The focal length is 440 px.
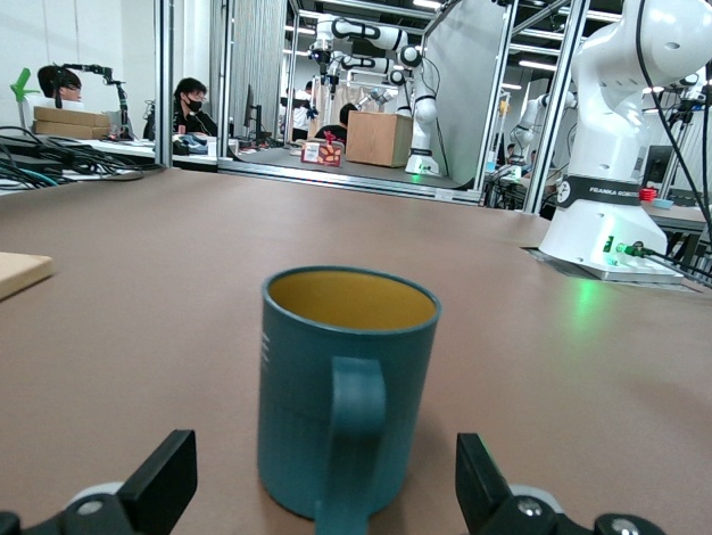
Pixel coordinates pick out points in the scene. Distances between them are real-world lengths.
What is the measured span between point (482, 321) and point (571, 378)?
0.365 feet

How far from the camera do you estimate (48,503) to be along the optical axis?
0.182 metres

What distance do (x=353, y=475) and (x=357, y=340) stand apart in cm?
4.6

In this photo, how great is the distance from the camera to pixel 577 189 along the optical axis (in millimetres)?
720

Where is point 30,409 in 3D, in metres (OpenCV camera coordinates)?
(-0.177, 0.077, 0.237)

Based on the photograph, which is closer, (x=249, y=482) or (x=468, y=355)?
(x=249, y=482)

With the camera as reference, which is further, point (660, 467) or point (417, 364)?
point (660, 467)

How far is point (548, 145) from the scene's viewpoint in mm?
1291

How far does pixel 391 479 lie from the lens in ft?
0.657

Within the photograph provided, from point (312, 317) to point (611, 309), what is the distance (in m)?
0.460

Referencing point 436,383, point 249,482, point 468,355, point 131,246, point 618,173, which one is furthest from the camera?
point 618,173

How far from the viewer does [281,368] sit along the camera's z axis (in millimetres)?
177

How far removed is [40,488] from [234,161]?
1928 millimetres

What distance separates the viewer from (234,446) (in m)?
0.229

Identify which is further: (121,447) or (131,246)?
(131,246)

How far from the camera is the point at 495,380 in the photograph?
33.0 centimetres

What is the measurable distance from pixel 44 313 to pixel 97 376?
116mm

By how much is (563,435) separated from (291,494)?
17.8cm

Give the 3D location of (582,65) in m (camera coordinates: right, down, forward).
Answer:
(0.383, -0.341, 0.742)

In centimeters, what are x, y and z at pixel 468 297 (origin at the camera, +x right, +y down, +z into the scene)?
(13.1, 3.5, 51.4)

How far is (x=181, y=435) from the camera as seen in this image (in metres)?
0.141

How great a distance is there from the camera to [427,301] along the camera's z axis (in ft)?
0.681

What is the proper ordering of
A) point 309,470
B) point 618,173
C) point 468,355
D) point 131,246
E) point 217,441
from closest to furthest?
point 309,470
point 217,441
point 468,355
point 131,246
point 618,173
